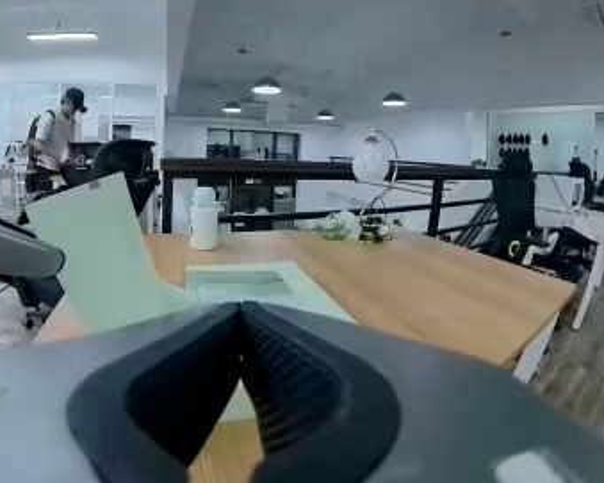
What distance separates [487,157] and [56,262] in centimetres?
631.1

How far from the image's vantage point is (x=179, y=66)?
272.8 cm

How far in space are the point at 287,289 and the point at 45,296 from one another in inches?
42.85

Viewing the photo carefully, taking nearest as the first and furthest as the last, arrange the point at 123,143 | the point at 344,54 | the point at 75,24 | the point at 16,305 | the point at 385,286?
the point at 385,286 < the point at 123,143 < the point at 16,305 < the point at 75,24 < the point at 344,54

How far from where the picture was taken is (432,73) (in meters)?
4.966

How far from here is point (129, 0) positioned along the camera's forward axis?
268.9 centimetres

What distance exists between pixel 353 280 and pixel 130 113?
555.2cm

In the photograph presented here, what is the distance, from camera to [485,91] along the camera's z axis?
4346mm

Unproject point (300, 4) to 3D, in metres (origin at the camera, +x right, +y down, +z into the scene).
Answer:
(0.161, -3.650, 3.216)

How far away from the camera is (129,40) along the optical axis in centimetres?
340.6

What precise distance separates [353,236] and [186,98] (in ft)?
20.681

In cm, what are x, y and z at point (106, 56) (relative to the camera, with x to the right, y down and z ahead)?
(-365.6, -339.4, 338.2)

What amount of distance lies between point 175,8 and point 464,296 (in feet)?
7.798

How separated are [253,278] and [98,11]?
5696 millimetres

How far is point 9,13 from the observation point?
1830mm

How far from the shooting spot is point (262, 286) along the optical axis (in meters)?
0.592

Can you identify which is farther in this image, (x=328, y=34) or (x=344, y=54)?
(x=344, y=54)

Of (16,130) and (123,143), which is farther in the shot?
(16,130)

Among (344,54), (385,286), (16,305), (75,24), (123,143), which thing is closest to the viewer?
(385,286)

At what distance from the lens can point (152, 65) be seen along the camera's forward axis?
12.733 ft

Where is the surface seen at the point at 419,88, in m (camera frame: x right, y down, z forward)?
(2.771, -3.197, 5.290)

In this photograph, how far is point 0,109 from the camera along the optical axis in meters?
2.741
